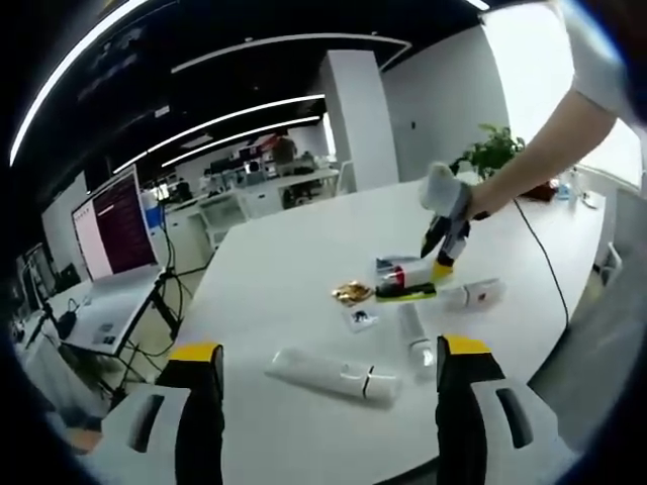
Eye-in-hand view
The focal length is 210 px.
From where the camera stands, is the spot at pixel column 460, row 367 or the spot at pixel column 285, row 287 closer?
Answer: The spot at pixel column 460, row 367.
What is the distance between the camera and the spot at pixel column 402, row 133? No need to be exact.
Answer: Roughly 328 centimetres.
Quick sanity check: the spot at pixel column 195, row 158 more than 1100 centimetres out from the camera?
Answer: No.
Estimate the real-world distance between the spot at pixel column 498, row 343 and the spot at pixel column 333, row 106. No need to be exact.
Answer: Roughly 328 centimetres.
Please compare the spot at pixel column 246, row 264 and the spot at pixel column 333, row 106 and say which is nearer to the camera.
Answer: The spot at pixel column 246, row 264.
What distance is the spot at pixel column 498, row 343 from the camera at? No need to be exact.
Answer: Roughly 22 centimetres.
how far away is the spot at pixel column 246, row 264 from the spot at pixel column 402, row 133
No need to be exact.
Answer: Roughly 365 centimetres.
